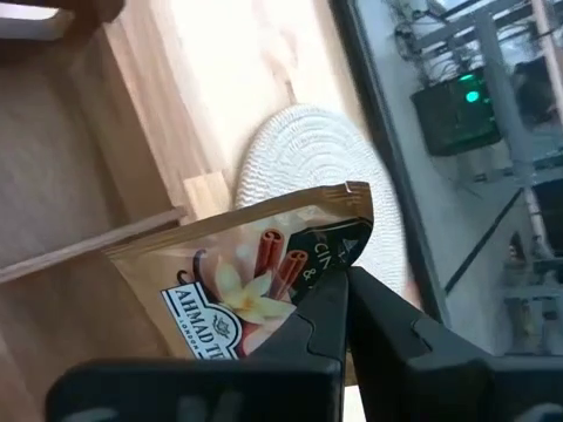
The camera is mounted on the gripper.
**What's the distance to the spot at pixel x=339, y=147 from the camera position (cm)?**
About 30.8 cm.

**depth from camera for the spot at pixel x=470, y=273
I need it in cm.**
Somewhere near 259.6 cm.

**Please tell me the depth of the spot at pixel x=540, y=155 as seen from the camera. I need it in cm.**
That's 229.8 cm.

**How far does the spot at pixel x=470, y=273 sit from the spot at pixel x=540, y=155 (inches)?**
Looks like 35.7 in.

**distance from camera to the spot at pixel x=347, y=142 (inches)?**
The depth is 12.5 in.

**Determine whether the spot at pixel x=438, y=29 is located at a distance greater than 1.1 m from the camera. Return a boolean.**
True

